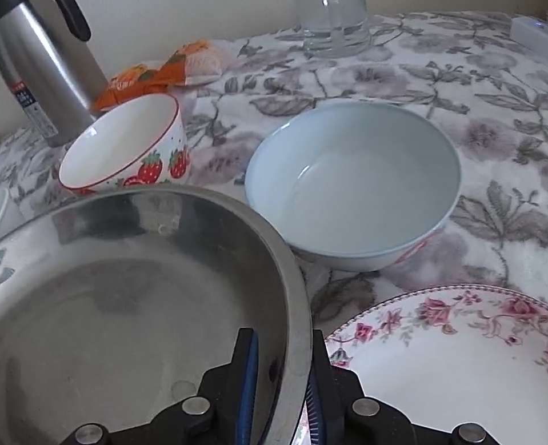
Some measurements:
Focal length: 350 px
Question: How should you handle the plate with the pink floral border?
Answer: Grip it gently by the rim and set it down softly so it doesn't chip or crack.

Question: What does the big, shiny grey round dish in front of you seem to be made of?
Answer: Metal, likely stainless steel

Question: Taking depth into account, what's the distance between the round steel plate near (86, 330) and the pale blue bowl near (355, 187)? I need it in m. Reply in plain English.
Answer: About 0.183 m, straight-line.

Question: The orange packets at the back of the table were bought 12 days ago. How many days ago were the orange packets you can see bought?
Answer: The orange packets were bought 12 days ago.

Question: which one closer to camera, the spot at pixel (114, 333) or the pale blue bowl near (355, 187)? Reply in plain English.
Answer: The nearer one is the spot at pixel (114, 333).

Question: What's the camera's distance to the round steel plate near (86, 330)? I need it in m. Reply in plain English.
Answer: That's 0.180 m.

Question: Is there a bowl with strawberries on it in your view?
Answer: Yes, there is

